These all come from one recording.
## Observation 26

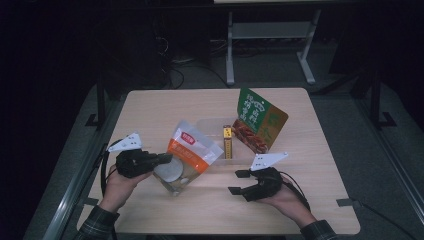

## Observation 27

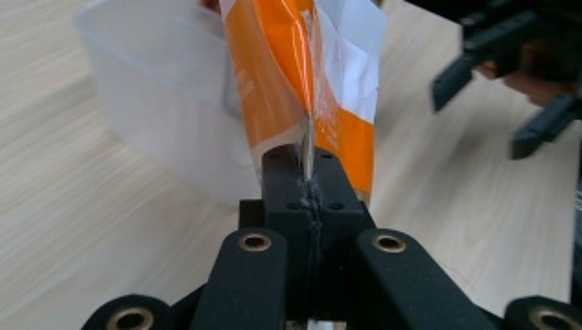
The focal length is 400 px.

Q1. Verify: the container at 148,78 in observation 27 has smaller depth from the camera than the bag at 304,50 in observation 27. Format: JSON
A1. {"estimate": false}

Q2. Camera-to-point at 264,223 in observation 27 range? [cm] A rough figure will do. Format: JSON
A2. {"estimate_cm": 9}

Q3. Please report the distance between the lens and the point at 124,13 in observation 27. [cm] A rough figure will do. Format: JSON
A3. {"estimate_cm": 26}

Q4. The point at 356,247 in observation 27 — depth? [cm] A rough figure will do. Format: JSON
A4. {"estimate_cm": 7}

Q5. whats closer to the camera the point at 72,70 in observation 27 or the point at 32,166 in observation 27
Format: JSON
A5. {"estimate": "point at 32,166 in observation 27"}

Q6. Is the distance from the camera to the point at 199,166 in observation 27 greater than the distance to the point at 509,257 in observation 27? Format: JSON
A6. {"estimate": false}

